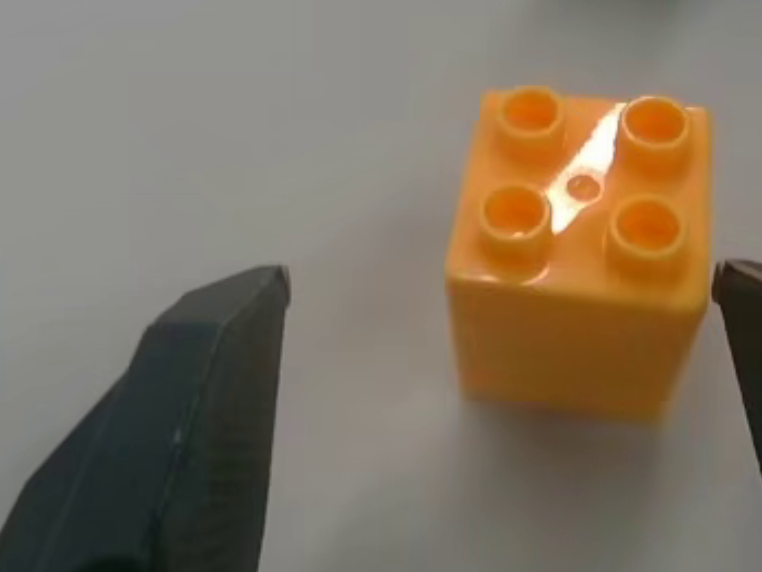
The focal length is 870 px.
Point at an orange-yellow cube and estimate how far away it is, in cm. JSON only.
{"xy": [576, 268], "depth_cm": 9.9}
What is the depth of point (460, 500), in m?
0.12
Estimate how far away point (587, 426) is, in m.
0.12
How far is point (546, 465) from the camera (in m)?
0.12
